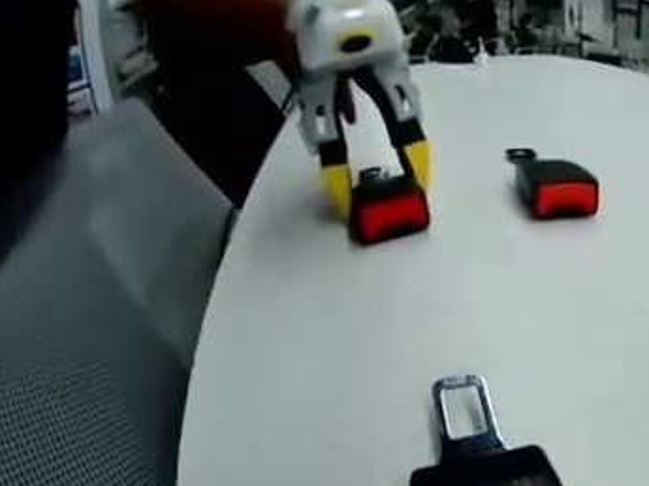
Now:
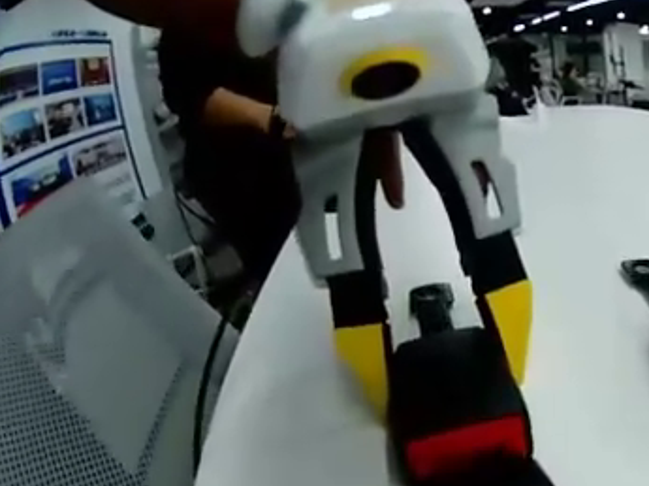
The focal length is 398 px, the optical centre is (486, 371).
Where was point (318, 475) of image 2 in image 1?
[304, 251]
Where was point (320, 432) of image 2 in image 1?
[305, 235]
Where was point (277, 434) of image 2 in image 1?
[276, 242]
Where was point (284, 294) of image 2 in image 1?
[271, 185]
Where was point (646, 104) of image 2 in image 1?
[601, 57]
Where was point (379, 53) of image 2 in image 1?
[354, 31]
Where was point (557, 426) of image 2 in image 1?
[444, 217]
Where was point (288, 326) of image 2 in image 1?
[278, 198]
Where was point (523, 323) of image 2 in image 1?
[427, 167]
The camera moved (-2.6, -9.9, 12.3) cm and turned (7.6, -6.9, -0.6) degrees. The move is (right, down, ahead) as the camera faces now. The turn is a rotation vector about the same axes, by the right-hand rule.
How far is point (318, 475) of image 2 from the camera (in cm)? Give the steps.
In image 1: (304, 251)
Lens distortion: too large to triangulate
Estimated depth: about 16.1 cm
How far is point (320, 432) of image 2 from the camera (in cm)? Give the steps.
In image 1: (305, 235)
Lens distortion: too large to triangulate
Estimated depth: about 18.0 cm
